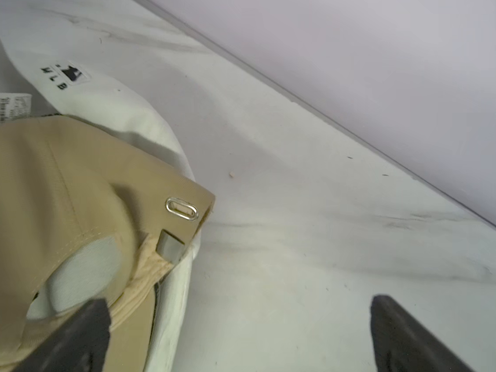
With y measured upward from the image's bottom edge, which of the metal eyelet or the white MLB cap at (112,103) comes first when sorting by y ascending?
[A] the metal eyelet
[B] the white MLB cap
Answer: [A] the metal eyelet
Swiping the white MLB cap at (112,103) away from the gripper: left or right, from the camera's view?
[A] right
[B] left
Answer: [B] left
